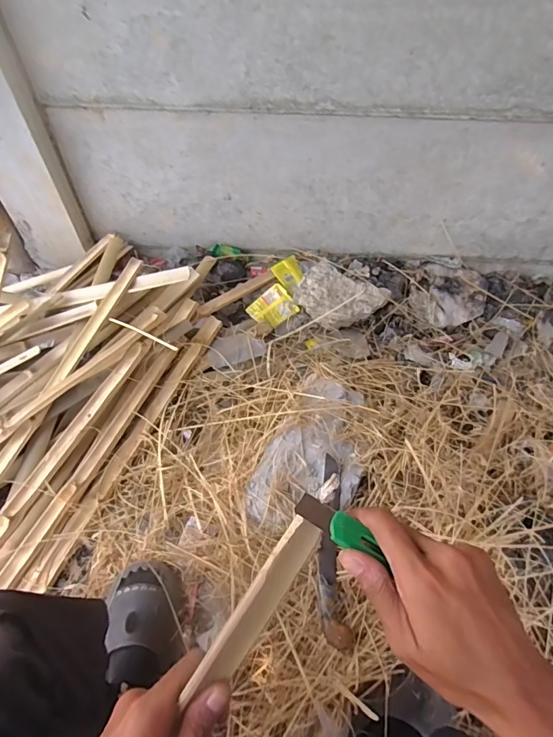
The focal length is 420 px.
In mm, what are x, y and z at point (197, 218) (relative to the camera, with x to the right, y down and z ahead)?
(-222, -418, 1184)

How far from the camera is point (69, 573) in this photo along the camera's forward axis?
2.630ft

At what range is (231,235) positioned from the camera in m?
1.241

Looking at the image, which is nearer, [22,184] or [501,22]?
[501,22]

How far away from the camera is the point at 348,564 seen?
0.289 m

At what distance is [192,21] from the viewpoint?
2.689 ft

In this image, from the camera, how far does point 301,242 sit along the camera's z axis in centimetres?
121.5

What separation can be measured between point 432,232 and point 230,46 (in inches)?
25.99

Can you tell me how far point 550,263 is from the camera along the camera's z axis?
1216 mm

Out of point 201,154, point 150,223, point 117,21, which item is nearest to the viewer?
point 117,21

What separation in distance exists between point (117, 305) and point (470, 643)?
0.957 metres

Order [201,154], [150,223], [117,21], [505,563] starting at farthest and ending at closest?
[150,223], [201,154], [117,21], [505,563]

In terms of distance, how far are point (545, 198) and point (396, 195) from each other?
1.241 feet

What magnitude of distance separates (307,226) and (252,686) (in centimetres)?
104.1

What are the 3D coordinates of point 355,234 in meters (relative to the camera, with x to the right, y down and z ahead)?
(0.219, -0.374, 1.182)

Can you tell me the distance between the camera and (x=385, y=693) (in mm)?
625

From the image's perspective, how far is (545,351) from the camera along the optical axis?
1.061 meters

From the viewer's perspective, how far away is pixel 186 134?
1.008m

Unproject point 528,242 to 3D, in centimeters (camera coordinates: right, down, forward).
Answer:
(69.6, -34.9, 117.4)

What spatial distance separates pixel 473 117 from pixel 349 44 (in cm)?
31.5

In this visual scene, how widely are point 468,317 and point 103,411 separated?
95.9 cm

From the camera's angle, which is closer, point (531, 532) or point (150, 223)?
point (531, 532)

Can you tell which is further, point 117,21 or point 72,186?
point 72,186
